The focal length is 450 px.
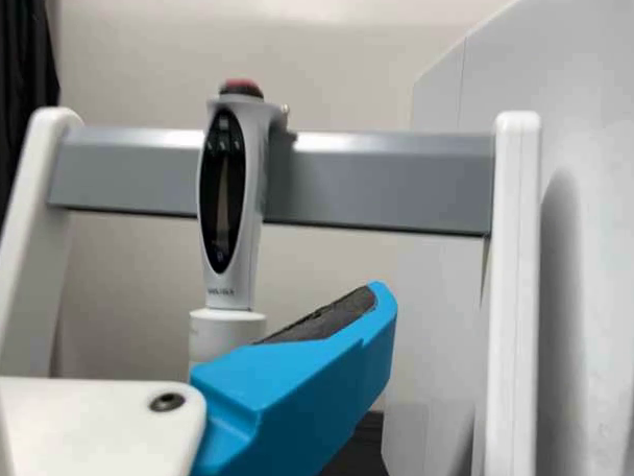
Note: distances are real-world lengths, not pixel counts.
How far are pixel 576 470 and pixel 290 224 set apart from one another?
179 millimetres

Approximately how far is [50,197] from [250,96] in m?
0.137

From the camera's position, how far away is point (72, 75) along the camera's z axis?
100.2cm

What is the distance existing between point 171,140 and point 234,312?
115 mm

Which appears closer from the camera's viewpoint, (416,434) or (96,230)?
(416,434)

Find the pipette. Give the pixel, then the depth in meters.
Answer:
(229, 195), 0.213 meters

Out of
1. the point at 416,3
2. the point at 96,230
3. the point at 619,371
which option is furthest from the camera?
the point at 96,230

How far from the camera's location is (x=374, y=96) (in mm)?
876

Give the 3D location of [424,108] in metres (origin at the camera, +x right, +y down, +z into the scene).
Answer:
(0.109, -0.131, 0.462)

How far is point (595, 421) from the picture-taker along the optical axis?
8.03 inches

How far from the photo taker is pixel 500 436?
0.197 metres

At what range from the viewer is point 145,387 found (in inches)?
2.64

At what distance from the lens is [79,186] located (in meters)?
0.266

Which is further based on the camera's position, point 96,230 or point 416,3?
point 96,230

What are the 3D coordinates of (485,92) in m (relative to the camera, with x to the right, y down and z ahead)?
(0.122, -0.105, 0.332)

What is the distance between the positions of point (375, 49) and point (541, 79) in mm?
664

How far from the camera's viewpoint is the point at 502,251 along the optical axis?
21.2cm

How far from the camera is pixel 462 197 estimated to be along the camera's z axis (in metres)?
0.224
